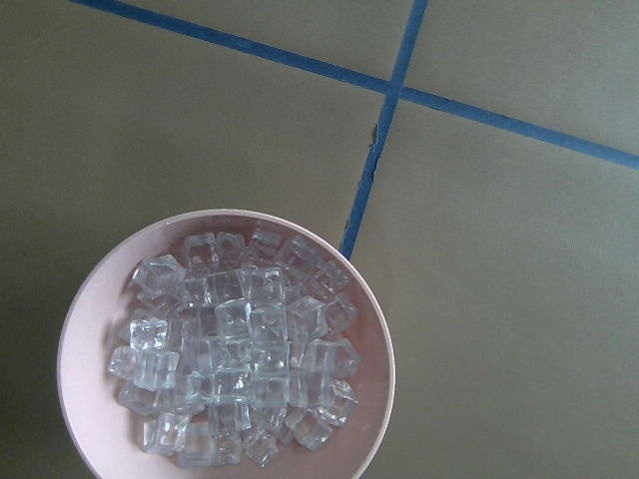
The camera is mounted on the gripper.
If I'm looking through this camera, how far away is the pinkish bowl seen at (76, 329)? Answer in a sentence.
From where the picture was taken, the pinkish bowl seen at (76, 329) is about 11.1 inches away.
